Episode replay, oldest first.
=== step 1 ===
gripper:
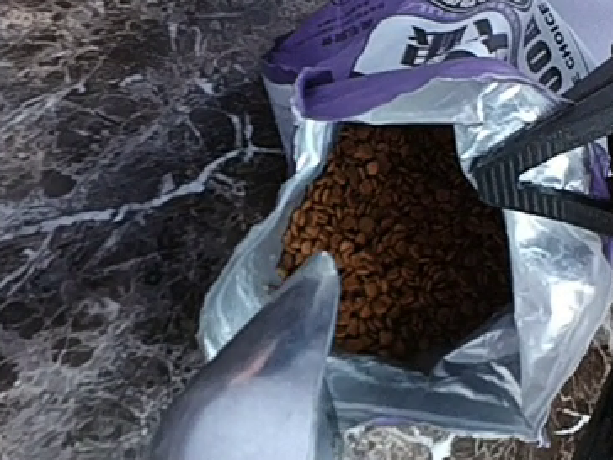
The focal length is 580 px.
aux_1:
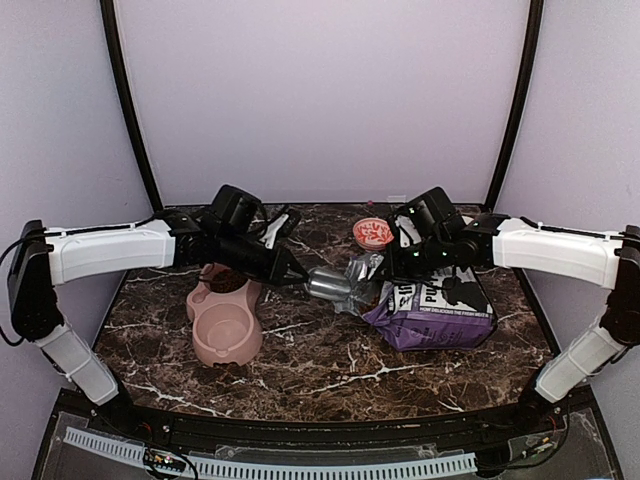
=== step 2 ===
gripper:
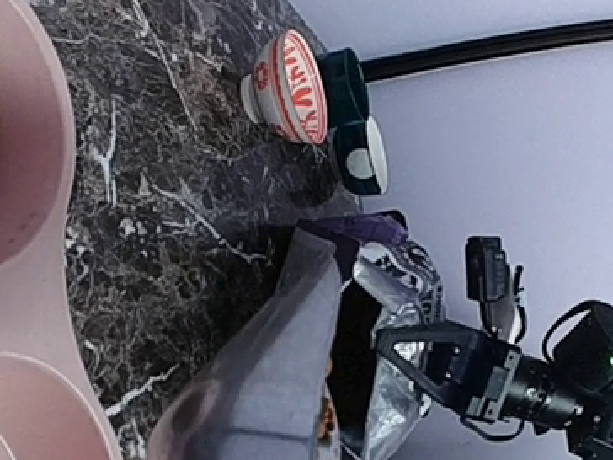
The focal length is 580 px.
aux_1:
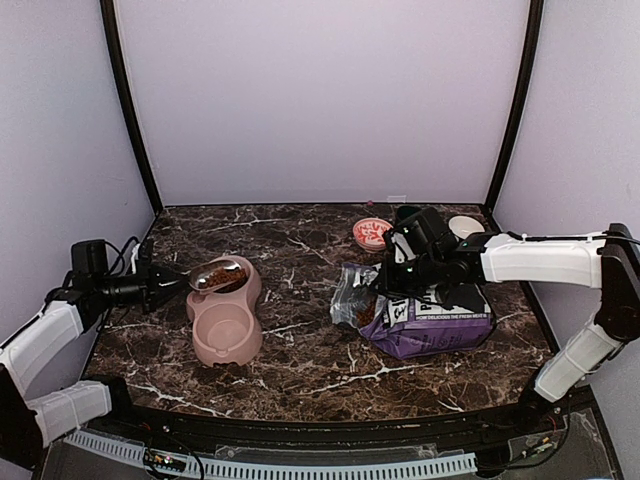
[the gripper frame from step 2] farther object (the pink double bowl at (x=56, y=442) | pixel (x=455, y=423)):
pixel (x=455, y=423)
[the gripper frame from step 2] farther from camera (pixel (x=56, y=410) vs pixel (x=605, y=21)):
pixel (x=605, y=21)
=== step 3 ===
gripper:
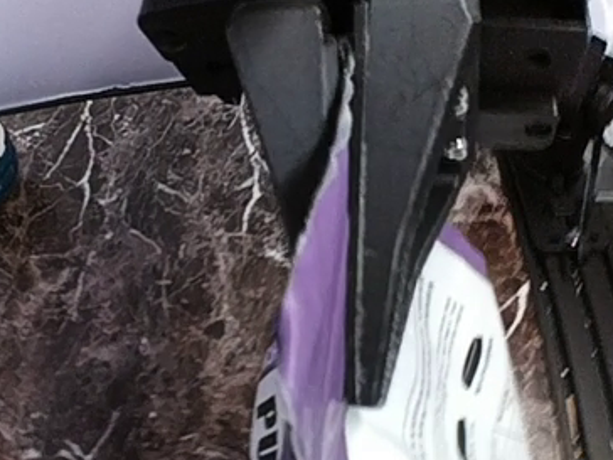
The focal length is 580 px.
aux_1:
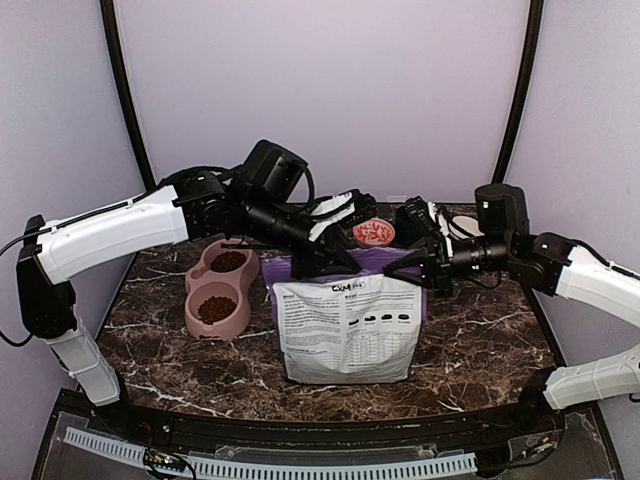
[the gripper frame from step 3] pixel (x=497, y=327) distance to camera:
19.7 centimeters
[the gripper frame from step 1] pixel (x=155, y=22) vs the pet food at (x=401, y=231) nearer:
the pet food at (x=401, y=231)
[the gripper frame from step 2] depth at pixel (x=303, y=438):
9.1 centimeters
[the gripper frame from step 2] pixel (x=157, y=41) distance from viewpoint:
41.3 centimeters
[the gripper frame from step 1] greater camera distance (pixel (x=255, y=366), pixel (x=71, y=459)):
pixel (x=71, y=459)
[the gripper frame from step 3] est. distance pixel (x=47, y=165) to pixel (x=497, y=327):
49.1 centimeters
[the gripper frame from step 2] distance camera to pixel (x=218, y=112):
49.5 centimeters
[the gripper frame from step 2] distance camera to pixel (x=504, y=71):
97.1 centimeters
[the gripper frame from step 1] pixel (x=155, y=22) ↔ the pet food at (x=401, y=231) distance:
19.9 centimeters
